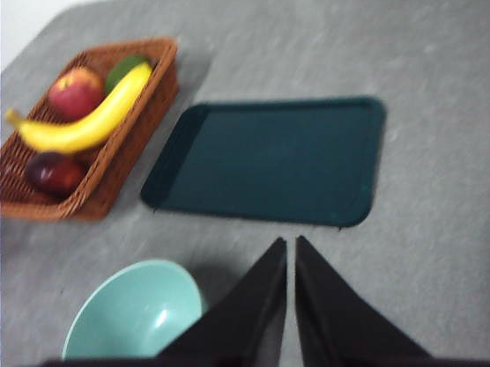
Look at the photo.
lateral and vertical fingertip move to the teal bowl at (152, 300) (centimeters; positive means left and down): (13, 19)
TCP to the teal bowl along tool axis (centimeters): 19
gripper approach offset of the brown woven wicker basket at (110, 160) (centimeters): 31
left or right from the jaws to the brown woven wicker basket: left
